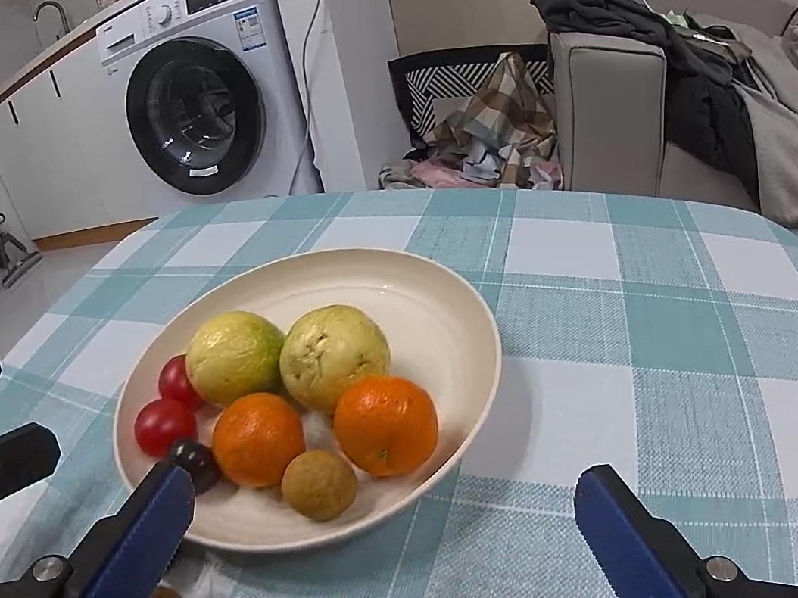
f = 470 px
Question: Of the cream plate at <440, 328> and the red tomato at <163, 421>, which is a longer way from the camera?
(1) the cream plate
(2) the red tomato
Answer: 1

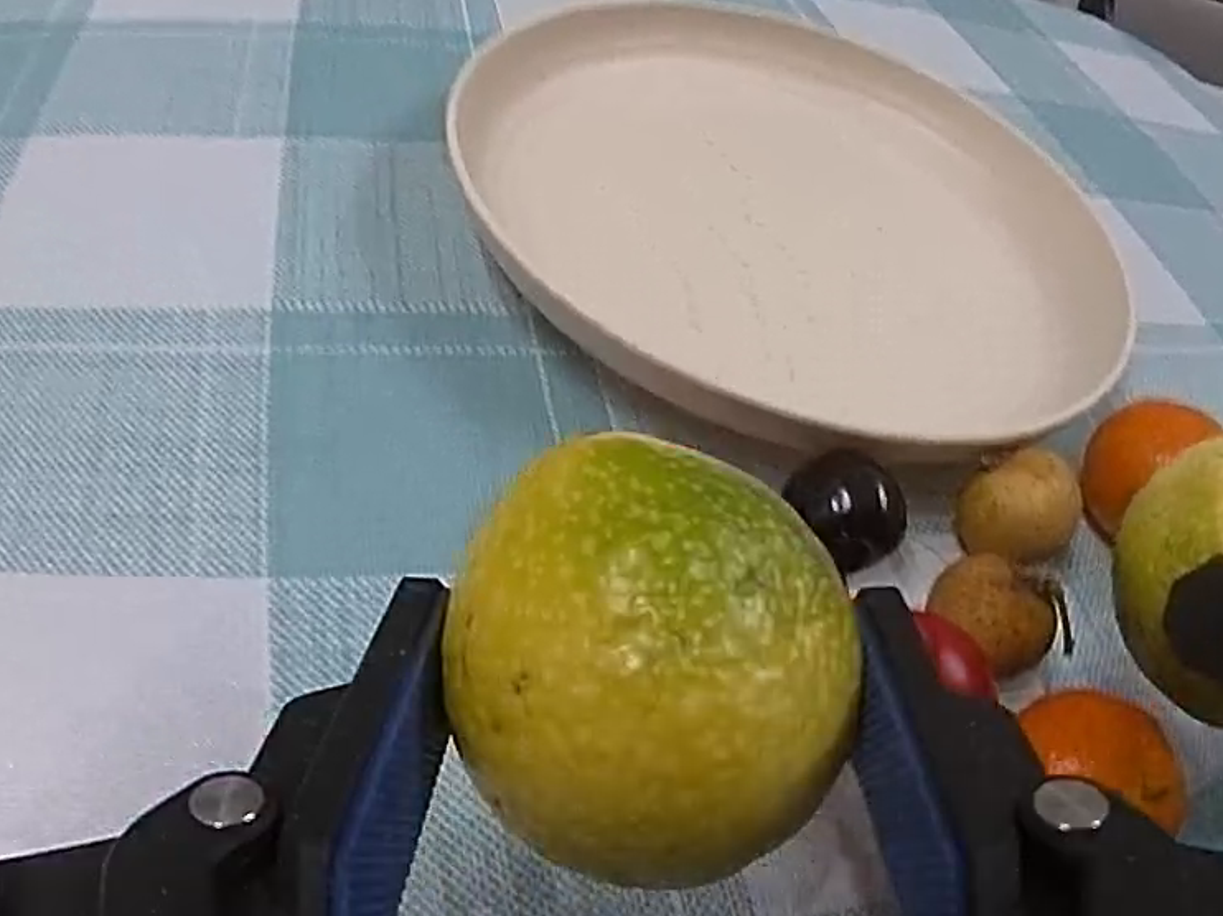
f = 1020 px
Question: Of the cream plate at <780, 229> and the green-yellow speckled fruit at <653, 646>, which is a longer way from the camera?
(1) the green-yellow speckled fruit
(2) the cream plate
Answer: 2

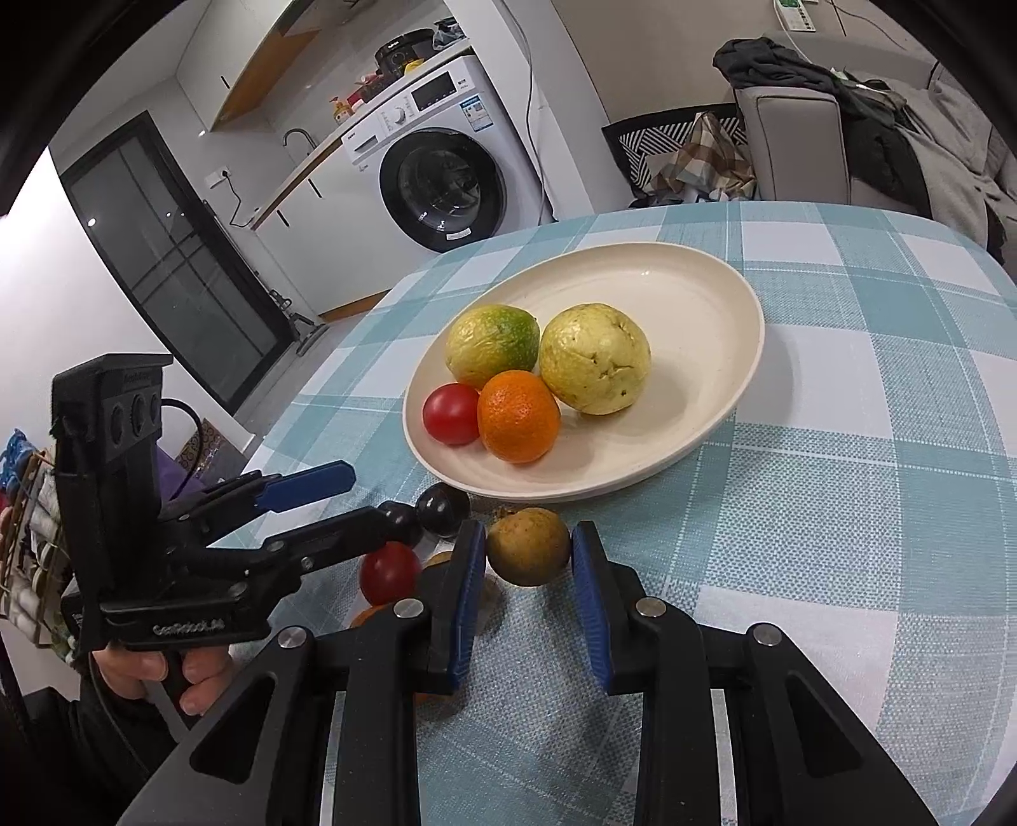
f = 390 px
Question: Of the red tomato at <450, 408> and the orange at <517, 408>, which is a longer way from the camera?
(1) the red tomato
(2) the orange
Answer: 1

